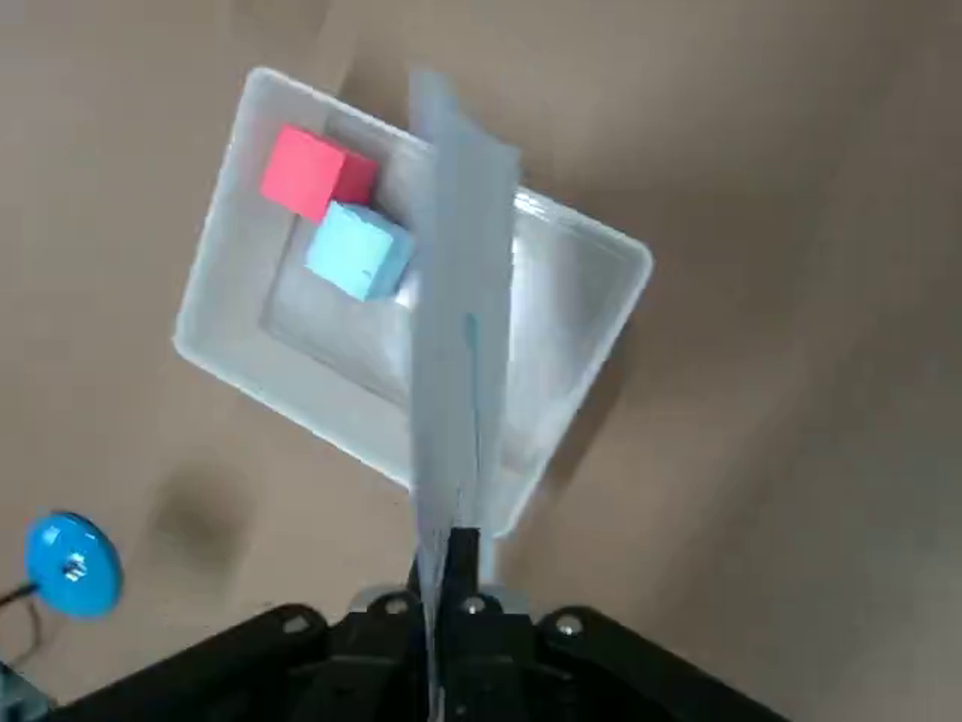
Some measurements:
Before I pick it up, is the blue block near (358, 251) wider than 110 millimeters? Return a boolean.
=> false
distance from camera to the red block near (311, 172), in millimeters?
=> 467 millimeters
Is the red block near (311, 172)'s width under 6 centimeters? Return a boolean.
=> false
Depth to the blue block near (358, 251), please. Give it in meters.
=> 0.47 meters
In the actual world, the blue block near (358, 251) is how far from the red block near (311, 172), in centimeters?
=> 7 centimeters
